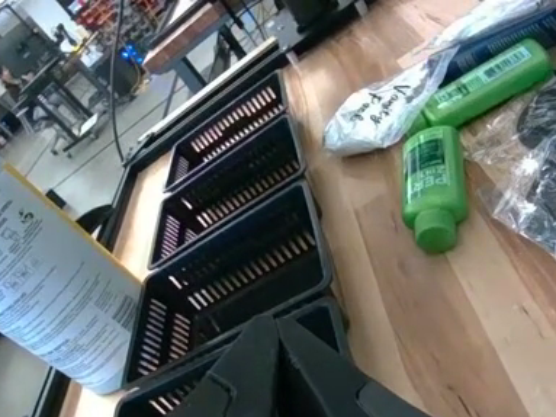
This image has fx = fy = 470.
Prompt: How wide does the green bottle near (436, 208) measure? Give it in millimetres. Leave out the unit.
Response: 37

